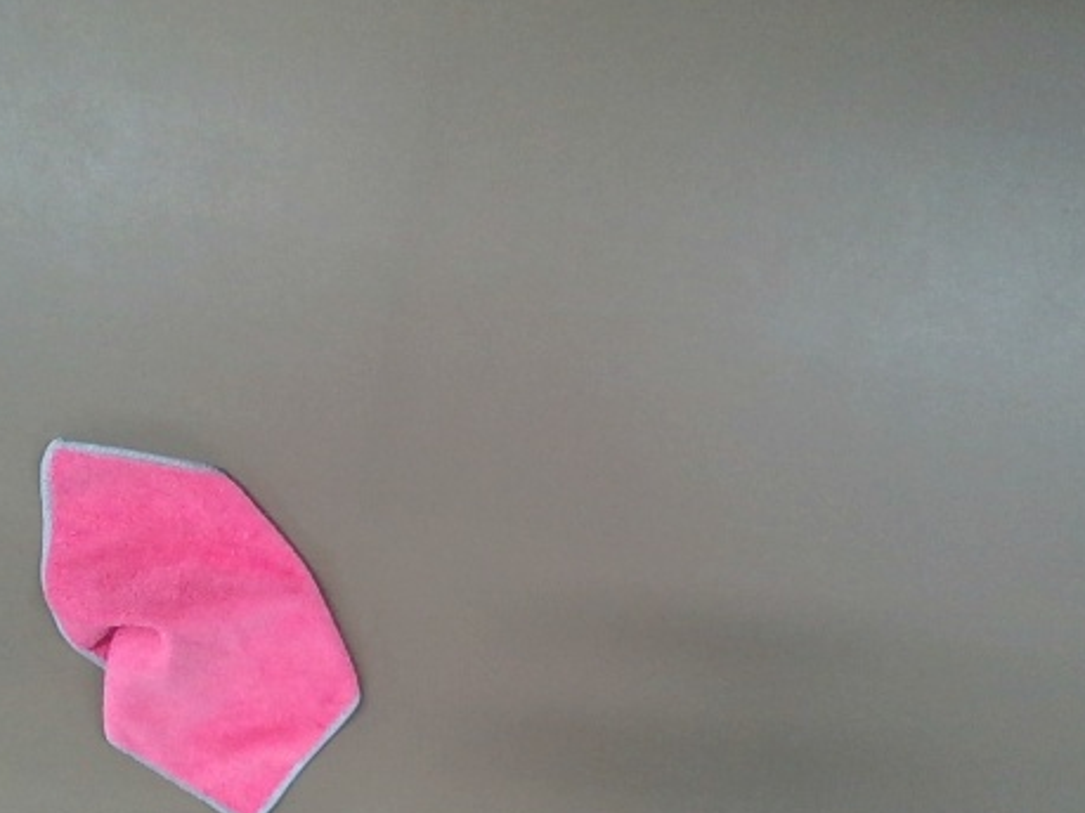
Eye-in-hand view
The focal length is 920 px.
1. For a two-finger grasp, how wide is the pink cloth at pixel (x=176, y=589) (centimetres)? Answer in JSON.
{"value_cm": 15.0}
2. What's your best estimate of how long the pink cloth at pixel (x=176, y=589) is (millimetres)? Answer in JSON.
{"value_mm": 251}
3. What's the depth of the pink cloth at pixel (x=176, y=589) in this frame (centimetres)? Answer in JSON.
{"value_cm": 57.3}
